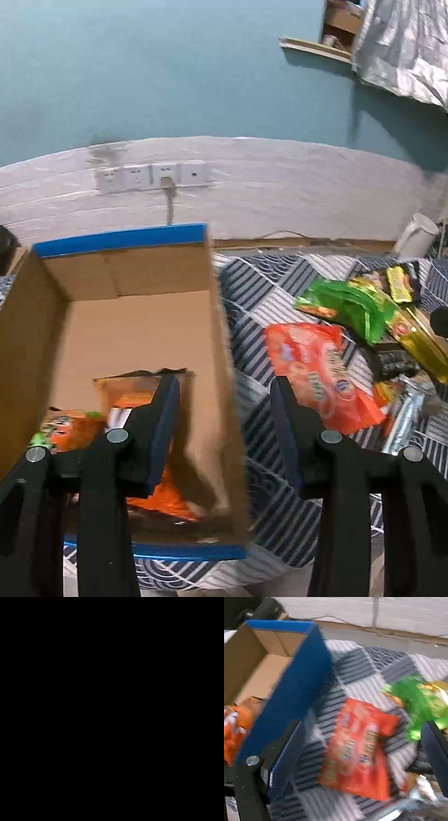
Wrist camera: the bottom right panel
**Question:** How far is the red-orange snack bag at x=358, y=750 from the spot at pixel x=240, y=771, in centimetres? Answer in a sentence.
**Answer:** The segment joining the red-orange snack bag at x=358, y=750 and the spot at pixel x=240, y=771 has a length of 21.3 centimetres.

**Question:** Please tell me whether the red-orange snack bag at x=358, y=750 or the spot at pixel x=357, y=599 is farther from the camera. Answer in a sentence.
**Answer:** Of the pair the red-orange snack bag at x=358, y=750 and the spot at pixel x=357, y=599, the one farther out is the spot at pixel x=357, y=599.

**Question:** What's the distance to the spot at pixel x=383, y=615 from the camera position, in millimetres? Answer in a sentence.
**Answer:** From where the picture was taken, the spot at pixel x=383, y=615 is about 819 millimetres away.

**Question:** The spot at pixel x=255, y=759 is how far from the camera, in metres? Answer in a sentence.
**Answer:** The z-distance from the camera to the spot at pixel x=255, y=759 is 0.085 metres.

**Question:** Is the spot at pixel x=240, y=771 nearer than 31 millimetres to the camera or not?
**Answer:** no

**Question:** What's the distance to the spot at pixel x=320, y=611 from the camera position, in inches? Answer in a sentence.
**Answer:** The spot at pixel x=320, y=611 is at a depth of 38.1 inches.

